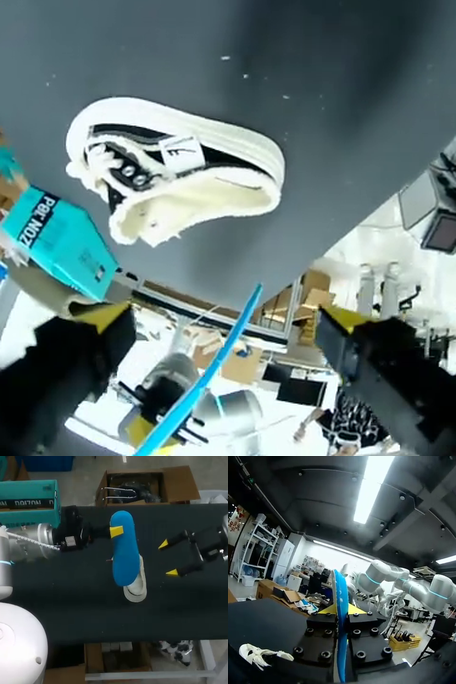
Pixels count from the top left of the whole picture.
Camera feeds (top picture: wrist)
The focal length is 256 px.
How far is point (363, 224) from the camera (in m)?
1.358
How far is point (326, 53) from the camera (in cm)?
15.5
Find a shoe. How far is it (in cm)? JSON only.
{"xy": [176, 183], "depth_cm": 20.8}
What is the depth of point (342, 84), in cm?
17.0
